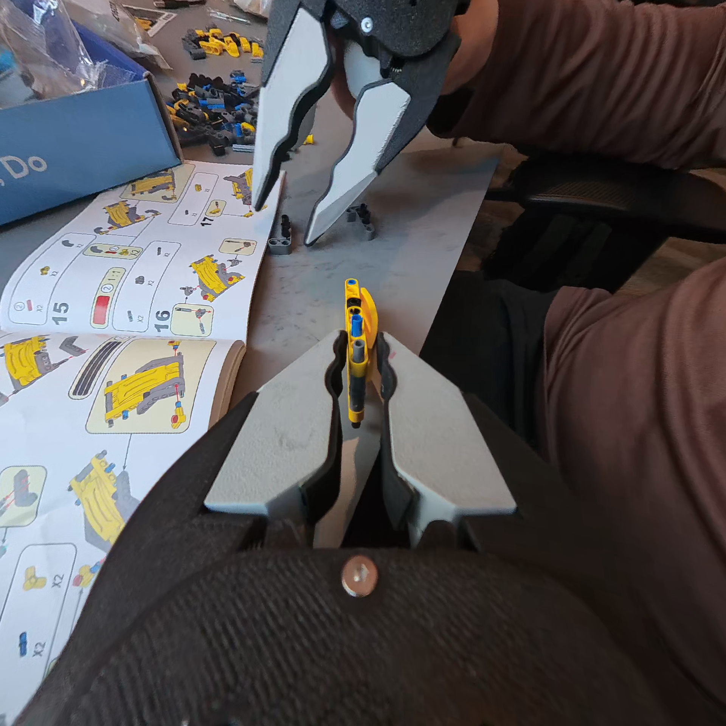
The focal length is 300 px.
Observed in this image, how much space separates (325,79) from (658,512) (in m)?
0.32

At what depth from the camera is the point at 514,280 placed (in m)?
0.89

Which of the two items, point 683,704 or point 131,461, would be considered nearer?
point 683,704

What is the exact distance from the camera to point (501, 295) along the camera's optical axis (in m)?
0.32

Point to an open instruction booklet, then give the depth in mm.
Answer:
[118, 294], 169 mm

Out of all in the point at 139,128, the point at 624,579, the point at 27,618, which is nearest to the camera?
the point at 27,618

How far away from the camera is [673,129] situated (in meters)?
0.27

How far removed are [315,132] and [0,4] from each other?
212 millimetres

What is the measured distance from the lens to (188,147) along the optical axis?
0.882 feet

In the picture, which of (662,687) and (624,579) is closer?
(662,687)

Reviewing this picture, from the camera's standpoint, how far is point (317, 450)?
7.6cm

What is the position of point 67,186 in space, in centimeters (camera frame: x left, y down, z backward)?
(20.0, -12.0, -20.6)

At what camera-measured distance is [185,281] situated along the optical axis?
179mm

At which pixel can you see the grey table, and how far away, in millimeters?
[326, 290], 204 millimeters

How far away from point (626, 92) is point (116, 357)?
0.41 m

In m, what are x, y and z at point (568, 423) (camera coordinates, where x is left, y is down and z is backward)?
(-0.161, 0.048, -0.238)

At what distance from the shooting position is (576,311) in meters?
0.30

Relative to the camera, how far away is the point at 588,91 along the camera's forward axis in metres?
0.25

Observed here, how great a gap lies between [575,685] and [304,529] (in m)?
0.05

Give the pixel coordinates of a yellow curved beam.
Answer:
(356, 314)
